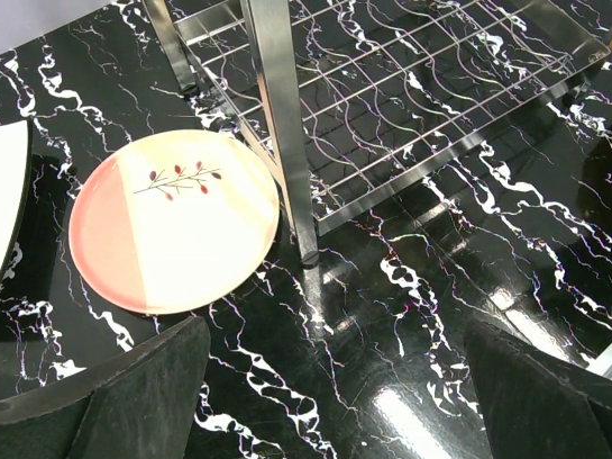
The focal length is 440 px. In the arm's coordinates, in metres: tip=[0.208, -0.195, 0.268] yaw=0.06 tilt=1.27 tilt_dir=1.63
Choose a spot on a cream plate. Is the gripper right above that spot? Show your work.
Cream plate: pixel (173, 219)
Going straight down, the gripper lands at: (336, 411)
Offset right in the picture ≈ -0.170 m
Offset up in the picture ≈ 0.183 m
Picture right, in the arm's axes = (cos(yaw), sin(yaw)) = (cos(0.06), sin(0.06)) = (0.998, 0.060)
Picture up, in the arm's axes = (-sin(yaw), cos(yaw)) = (-0.060, 0.998)
Move = offset right · picture right + offset up · picture up = -0.170 · (0.998, 0.060) + 0.183 · (-0.060, 0.998) = (-0.181, 0.172) m
Target = tip + move = (0.208, -0.195) + (-0.181, 0.172) = (0.027, -0.023) m
Length of the move = √((-0.181)² + 0.172²) = 0.250 m
Lined up (within 0.02 m)? 0.250 ≥ 0.02, so no
